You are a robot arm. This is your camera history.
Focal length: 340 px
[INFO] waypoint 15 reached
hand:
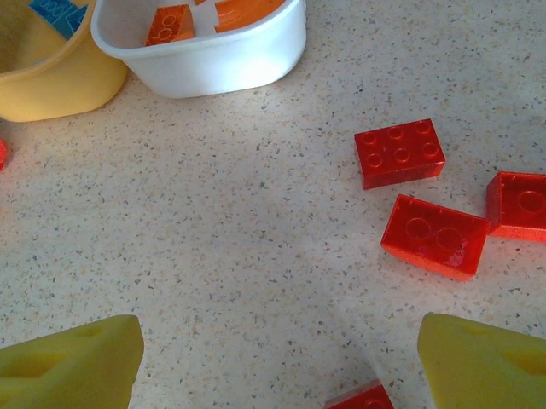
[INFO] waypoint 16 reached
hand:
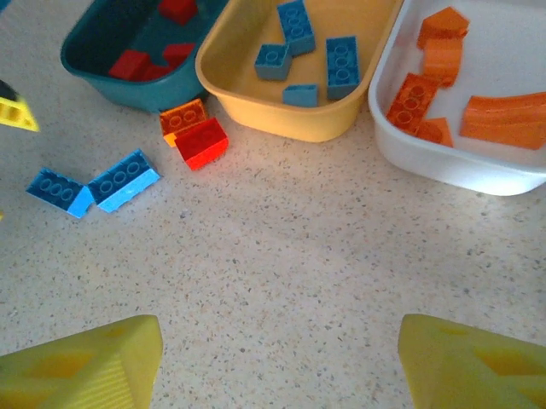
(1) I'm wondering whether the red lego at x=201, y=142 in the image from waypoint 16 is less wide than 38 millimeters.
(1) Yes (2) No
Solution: 2
